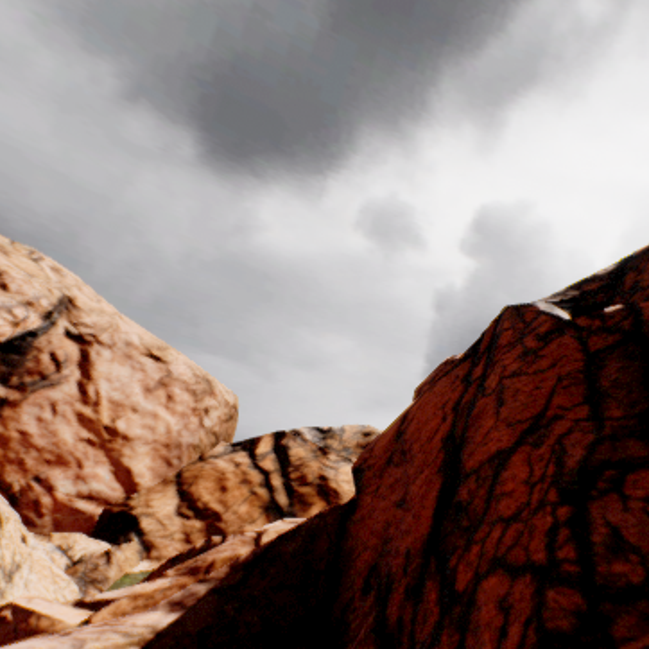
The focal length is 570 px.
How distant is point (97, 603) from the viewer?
1738 centimetres

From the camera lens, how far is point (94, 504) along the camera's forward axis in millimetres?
36406

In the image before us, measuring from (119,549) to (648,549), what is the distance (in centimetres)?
3177

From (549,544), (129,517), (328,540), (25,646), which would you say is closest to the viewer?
(549,544)

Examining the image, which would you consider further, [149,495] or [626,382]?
[149,495]

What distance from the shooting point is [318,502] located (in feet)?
119

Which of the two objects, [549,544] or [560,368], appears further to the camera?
[560,368]

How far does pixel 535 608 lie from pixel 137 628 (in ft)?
27.1

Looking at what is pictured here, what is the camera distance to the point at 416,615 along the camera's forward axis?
8813 mm

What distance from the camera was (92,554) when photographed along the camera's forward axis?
100 feet

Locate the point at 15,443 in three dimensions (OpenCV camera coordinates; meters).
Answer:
(-19.12, 7.60, 35.43)

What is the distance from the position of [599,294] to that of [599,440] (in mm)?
5739

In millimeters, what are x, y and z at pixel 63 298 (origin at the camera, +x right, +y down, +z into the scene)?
(-17860, -1517, 40180)

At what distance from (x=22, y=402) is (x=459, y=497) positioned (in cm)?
3438

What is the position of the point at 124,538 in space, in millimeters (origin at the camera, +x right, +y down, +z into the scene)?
(-12383, 13511, 34843)

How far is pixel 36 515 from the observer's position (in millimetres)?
34574

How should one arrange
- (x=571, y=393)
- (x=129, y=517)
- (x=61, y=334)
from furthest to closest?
(x=61, y=334) → (x=129, y=517) → (x=571, y=393)

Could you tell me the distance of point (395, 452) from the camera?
1377 centimetres

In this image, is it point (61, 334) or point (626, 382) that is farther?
point (61, 334)

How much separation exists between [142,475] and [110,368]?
780 cm

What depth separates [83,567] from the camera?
1148 inches

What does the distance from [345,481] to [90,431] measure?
17313 mm

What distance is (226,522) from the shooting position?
1402 inches
